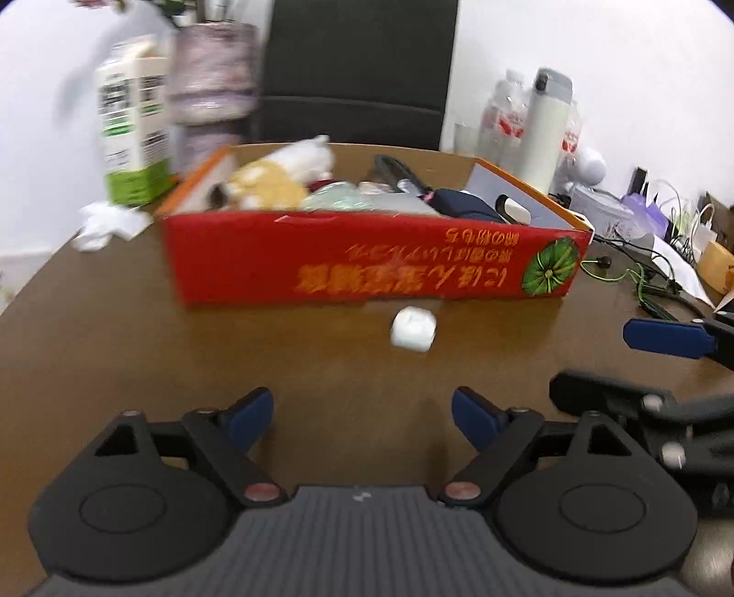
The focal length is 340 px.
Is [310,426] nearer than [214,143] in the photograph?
Yes

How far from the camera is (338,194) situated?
251 mm

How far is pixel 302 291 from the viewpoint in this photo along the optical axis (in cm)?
22.8

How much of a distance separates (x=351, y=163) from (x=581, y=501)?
407 millimetres

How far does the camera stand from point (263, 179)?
0.29m

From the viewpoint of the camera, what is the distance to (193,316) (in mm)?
215

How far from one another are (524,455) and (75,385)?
23.3 cm

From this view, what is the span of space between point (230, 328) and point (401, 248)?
0.402 feet

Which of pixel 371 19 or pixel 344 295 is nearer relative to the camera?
pixel 344 295

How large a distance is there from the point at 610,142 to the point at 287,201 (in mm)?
708

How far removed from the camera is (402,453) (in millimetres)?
154

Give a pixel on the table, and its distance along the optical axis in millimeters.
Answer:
[138, 331], 198 millimeters

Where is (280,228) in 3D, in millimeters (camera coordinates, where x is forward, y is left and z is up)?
(194, 50, 47)

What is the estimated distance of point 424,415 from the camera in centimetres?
17.3

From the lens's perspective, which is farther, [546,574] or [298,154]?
[298,154]

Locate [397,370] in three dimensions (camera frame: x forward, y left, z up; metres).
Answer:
(0.198, -0.020, -0.036)

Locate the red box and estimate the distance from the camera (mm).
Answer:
(367,257), 218 mm

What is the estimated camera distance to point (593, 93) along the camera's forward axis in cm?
47.2

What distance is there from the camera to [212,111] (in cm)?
36.7
